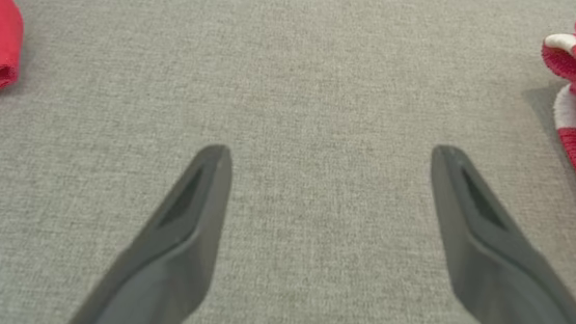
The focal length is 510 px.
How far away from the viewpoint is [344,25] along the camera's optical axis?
0.941ft

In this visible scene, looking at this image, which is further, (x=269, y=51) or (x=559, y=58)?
(x=269, y=51)

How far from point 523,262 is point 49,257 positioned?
0.154 metres

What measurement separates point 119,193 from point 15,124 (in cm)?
6.2

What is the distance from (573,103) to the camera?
228 millimetres

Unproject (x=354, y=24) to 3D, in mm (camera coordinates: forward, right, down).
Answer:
(288, 39, -80)

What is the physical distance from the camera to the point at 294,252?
0.181 m

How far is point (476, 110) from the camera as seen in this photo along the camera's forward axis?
0.782 feet

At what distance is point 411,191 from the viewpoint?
203 mm

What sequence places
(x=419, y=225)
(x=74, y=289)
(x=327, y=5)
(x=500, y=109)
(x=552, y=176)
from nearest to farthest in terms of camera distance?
(x=74, y=289) → (x=419, y=225) → (x=552, y=176) → (x=500, y=109) → (x=327, y=5)

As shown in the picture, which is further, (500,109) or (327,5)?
(327,5)

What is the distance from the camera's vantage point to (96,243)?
0.589 ft

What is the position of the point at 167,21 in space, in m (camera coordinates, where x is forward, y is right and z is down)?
(0.277, -0.066, -0.078)

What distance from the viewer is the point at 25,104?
22.3 centimetres

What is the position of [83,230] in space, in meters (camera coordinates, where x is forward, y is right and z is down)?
(0.183, -0.072, 0.024)

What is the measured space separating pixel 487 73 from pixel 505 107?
0.094ft

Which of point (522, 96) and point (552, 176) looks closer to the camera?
point (552, 176)

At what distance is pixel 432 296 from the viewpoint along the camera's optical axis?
6.84 inches

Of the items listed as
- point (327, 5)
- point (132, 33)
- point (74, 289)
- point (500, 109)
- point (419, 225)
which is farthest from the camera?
point (327, 5)

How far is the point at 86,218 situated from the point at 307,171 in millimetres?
84

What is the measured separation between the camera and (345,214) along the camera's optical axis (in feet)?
0.634

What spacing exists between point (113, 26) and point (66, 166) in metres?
0.102

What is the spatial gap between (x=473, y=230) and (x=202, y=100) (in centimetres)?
16.9
